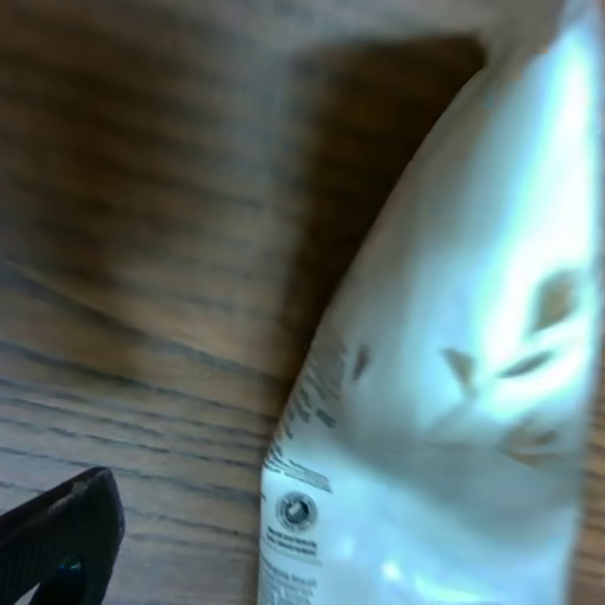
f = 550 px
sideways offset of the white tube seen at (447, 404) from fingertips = 1.2 cm right.
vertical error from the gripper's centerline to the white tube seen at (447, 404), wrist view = 1.4 cm up.
